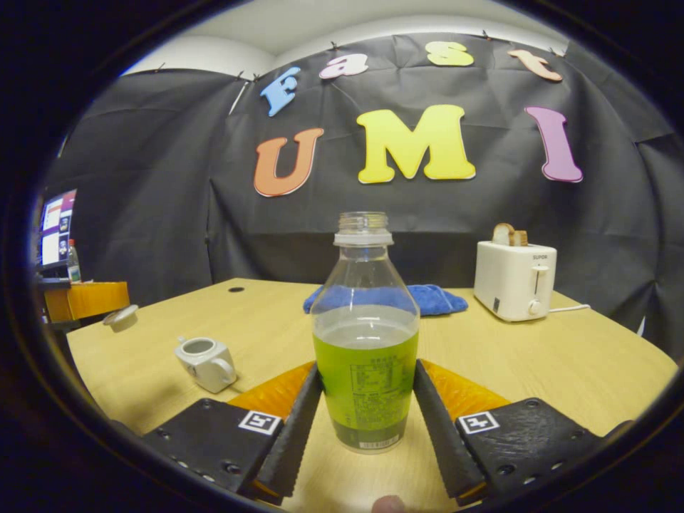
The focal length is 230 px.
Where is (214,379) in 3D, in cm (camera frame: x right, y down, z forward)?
(-15.5, 15.8, 19.9)

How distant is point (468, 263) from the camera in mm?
588

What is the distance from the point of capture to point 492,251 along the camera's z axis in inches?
16.54

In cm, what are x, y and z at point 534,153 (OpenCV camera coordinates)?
(54.2, -35.3, 41.7)

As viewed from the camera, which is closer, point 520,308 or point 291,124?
point 520,308

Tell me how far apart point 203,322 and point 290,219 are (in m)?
0.512

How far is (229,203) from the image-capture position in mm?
970

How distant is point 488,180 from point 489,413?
0.666m

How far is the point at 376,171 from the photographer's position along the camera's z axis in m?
0.683

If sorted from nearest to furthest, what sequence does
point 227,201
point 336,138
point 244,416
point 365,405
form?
1. point 244,416
2. point 365,405
3. point 336,138
4. point 227,201

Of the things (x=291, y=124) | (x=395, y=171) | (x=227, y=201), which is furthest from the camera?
(x=227, y=201)

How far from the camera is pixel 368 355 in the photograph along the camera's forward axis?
100 mm

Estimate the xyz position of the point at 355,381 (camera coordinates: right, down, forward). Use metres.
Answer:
(0.005, 0.074, 0.103)

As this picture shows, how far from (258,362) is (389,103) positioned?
93.3cm

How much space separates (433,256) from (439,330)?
1.022 feet

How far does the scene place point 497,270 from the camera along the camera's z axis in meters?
0.393

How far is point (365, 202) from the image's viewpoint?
0.702 meters

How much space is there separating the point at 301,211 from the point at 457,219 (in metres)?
0.522

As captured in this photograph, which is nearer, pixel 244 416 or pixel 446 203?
pixel 244 416

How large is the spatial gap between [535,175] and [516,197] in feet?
0.351

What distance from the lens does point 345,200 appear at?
0.728 metres

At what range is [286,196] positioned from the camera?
825 millimetres

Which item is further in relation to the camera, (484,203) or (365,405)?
(484,203)
